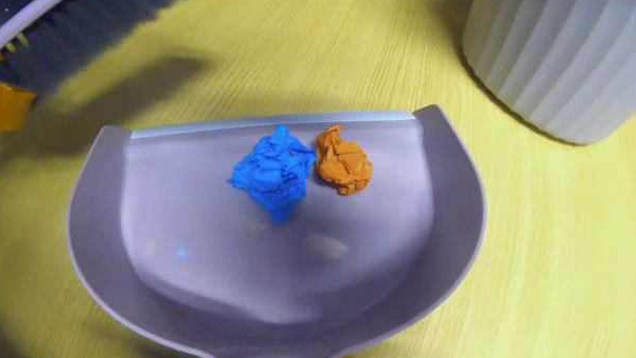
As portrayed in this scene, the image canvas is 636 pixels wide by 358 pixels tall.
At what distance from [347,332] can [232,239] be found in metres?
0.08

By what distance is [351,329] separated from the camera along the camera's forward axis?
0.424 feet

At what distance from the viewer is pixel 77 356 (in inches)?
5.20

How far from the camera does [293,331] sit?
0.14m

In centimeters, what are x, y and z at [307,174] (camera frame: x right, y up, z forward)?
(-0.5, 0.3, 17.4)

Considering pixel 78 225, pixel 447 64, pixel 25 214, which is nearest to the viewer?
pixel 78 225

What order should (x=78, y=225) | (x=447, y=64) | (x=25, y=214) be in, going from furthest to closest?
(x=447, y=64)
(x=25, y=214)
(x=78, y=225)

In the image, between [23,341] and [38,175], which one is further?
[38,175]

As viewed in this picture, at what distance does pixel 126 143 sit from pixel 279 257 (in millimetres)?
117

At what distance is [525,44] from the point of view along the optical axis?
0.17 metres

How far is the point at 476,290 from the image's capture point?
0.16m

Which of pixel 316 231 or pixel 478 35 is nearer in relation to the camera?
pixel 316 231

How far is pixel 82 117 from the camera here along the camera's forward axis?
0.22 meters

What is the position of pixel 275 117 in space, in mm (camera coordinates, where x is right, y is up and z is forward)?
(-23, 40, 187)

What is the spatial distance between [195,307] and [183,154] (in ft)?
0.31

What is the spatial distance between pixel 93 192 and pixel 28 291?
0.343 feet

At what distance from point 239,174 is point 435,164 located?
10.3 cm

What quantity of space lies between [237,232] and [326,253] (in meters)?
0.05

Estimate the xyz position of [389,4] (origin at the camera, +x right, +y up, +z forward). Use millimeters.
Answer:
(81, 208, 308)

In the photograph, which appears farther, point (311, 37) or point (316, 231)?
point (311, 37)

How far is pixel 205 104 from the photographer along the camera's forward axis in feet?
0.74

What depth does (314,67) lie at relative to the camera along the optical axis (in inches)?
9.69

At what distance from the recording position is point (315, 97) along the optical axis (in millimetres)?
229
